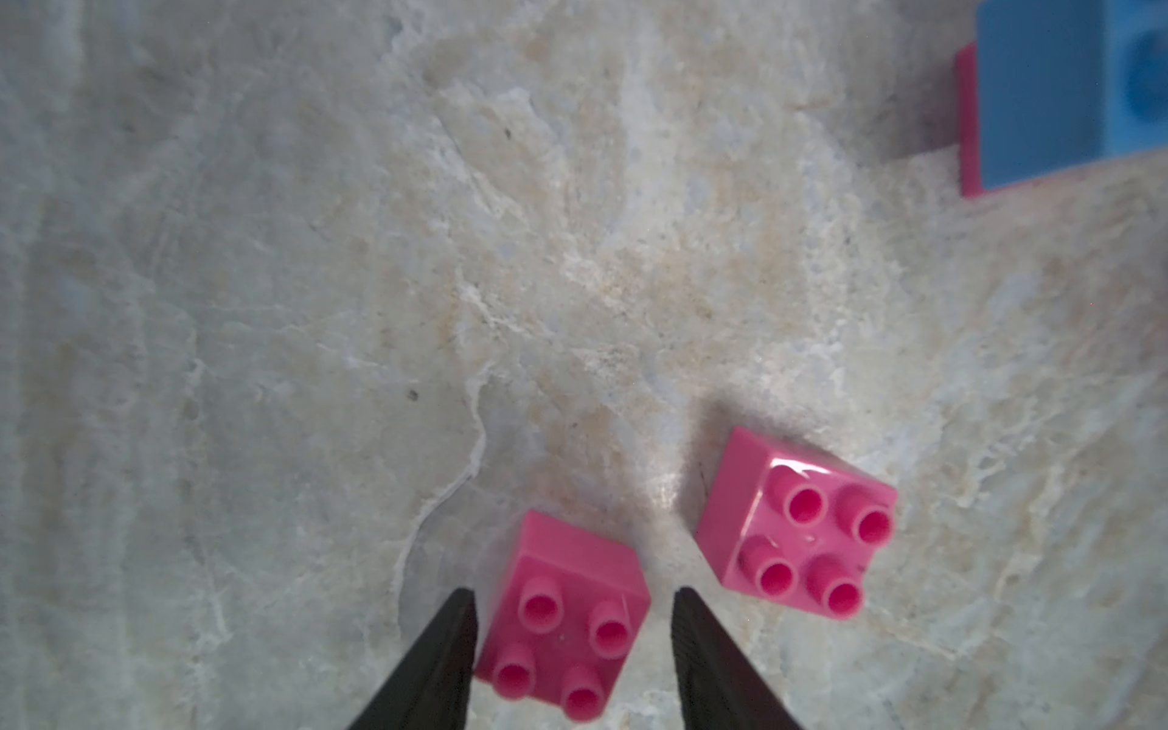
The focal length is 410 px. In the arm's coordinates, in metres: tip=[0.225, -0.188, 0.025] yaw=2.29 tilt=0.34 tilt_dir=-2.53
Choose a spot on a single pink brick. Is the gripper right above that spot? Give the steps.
Single pink brick: pixel (561, 626)
Going straight down, the gripper lands at: (576, 602)
Error right in the picture ≈ -0.003 m
Error up in the picture ≈ 0.001 m
Picture right, in the arm's axes = (cos(yaw), sin(yaw)) = (cos(2.29), sin(2.29)) = (-0.659, 0.752)
Picture up, in the arm's axes = (-sin(yaw), cos(yaw)) = (-0.752, -0.659)
Move = error right × picture right + error up × picture up = -0.003 × (-0.659, 0.752) + 0.001 × (-0.752, -0.659) = (0.001, -0.003) m
Target = tip + move = (0.225, -0.188) + (0.001, -0.003) = (0.226, -0.191) m
Length of the move = √(0.001² + (-0.003)²) = 0.003 m
Lined up (within 0.02 m)? 0.003 < 0.02, so yes
